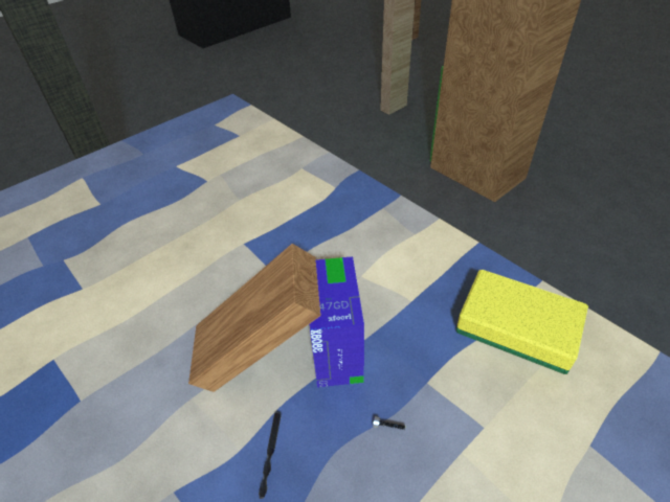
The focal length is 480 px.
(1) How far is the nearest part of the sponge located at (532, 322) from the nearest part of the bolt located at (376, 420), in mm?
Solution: 98 mm
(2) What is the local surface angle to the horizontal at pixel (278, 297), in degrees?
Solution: 44 deg
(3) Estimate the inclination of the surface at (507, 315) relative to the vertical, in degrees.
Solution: 90 deg
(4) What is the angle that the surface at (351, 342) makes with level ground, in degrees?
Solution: 90 deg
